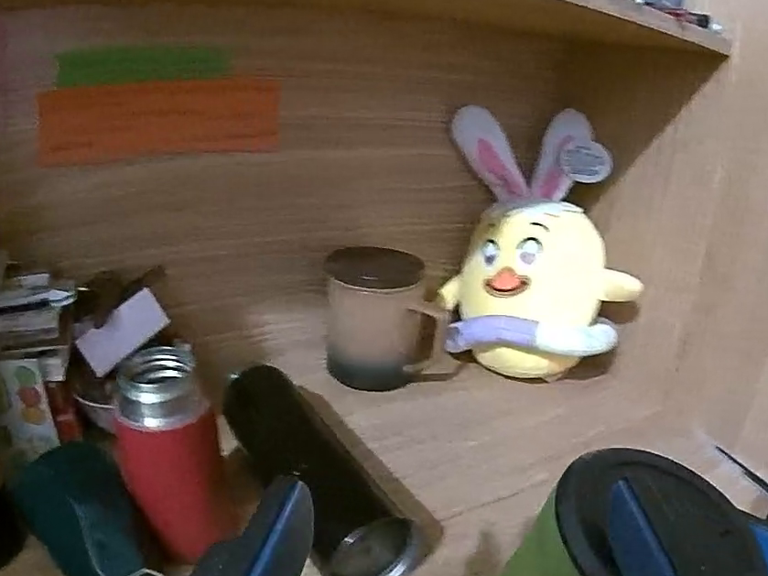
1. If the aim is to nudge the yellow plush chick so it ends up nearer the mug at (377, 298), should the gripper contact the yellow plush chick on its left or right side from the camera's perspective?
right
2. If a sideways scanning beam hits the yellow plush chick after the mug, is it travelling toward the right or left?
right
